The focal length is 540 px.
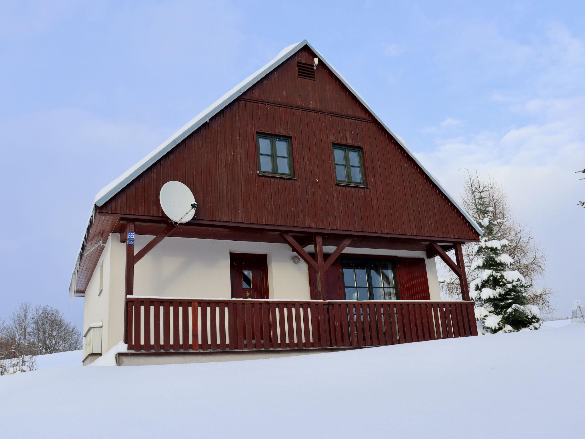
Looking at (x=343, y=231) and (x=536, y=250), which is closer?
(x=343, y=231)

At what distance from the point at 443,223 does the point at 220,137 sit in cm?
580

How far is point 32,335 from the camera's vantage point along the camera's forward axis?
3466cm

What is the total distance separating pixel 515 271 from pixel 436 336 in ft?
23.4

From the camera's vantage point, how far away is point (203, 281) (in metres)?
11.3

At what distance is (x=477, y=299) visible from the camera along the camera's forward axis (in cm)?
1822

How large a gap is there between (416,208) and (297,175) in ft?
10.4

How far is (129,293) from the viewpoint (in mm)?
9383

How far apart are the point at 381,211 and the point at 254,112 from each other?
3670 millimetres

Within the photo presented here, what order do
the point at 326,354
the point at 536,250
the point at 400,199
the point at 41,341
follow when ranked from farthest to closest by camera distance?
the point at 41,341, the point at 536,250, the point at 400,199, the point at 326,354

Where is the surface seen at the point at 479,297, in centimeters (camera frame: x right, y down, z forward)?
(617, 259, 1788)

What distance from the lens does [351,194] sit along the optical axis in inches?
487

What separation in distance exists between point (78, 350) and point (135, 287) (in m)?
15.2

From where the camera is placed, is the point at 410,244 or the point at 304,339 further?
the point at 410,244

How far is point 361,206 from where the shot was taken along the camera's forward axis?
486 inches

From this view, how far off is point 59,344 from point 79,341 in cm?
374

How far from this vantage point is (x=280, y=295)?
12031mm

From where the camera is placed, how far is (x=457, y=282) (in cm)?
2419

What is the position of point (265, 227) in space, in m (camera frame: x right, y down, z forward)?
(-0.55, 0.17, 11.02)

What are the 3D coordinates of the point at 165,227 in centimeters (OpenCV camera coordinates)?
(-244, 15, 1040)

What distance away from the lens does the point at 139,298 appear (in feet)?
30.2

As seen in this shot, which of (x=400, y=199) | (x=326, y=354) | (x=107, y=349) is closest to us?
(x=326, y=354)

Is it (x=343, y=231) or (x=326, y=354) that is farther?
(x=343, y=231)
